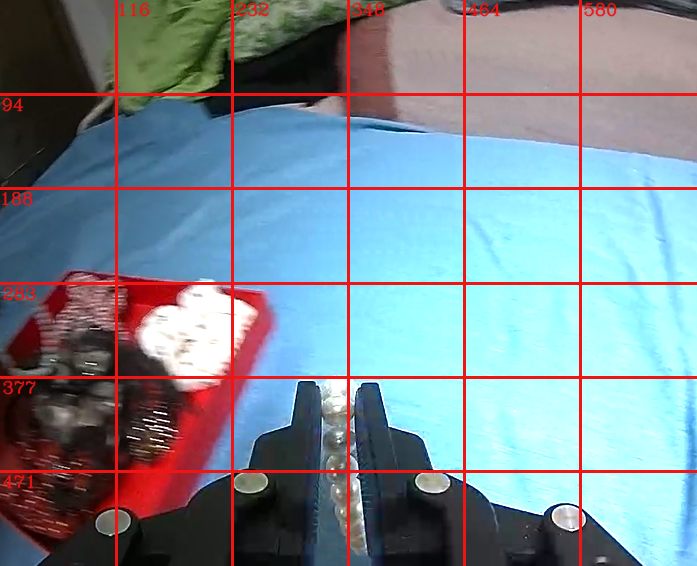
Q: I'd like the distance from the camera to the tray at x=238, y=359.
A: around 29.5 centimeters
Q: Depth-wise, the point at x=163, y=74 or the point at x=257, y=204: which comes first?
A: the point at x=257, y=204
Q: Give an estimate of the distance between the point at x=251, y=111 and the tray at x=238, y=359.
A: around 49.1 centimeters
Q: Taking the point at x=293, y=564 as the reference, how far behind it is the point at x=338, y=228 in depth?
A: around 36.2 centimeters
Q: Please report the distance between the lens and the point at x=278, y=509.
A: around 7.5 centimeters
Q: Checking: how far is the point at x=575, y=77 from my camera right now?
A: around 46.2 centimeters
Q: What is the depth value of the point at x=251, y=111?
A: around 65.6 centimeters
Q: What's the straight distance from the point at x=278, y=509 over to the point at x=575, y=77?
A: around 57.3 centimeters
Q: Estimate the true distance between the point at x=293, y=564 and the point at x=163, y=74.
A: around 79.6 centimeters
